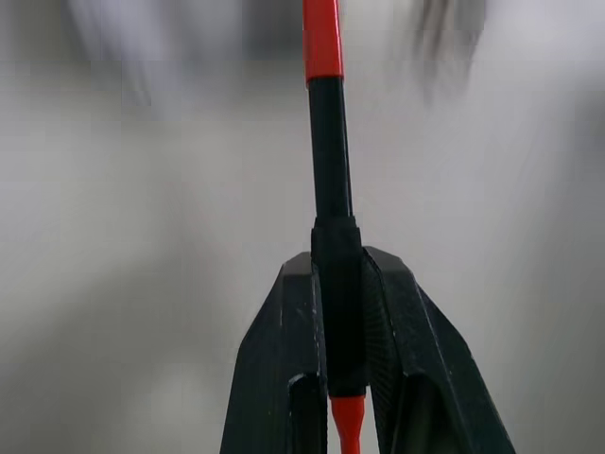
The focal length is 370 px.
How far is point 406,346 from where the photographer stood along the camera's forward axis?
62 millimetres

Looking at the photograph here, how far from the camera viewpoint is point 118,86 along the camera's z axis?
0.137m

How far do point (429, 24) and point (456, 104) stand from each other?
5.5 centimetres

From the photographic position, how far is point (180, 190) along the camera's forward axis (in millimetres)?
133

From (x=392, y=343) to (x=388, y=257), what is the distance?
26mm

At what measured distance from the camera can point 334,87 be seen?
0.093 m

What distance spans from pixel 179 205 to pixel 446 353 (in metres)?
0.101

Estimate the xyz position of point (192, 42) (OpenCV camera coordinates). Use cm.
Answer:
(-4.5, -7.8, 15.3)

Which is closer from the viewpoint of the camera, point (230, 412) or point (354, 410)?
point (230, 412)

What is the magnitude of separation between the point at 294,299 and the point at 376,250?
2.9 centimetres

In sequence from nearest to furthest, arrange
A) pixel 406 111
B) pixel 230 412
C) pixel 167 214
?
pixel 230 412, pixel 167 214, pixel 406 111

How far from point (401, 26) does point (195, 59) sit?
0.403ft

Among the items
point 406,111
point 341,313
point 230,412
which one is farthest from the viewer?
point 406,111

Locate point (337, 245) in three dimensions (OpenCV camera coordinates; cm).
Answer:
(0.8, 0.4, 8.9)

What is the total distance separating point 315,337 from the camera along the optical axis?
0.063 metres

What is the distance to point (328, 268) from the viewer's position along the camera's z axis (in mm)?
88

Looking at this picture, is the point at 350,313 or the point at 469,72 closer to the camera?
the point at 350,313

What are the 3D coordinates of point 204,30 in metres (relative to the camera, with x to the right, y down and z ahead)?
(-0.041, -0.085, 0.157)

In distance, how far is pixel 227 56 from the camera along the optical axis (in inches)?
6.17

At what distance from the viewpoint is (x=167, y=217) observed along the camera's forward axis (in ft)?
0.421

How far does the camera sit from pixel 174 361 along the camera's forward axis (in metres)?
0.111

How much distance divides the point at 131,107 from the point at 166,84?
0.017 m

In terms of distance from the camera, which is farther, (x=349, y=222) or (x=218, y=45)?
(x=218, y=45)
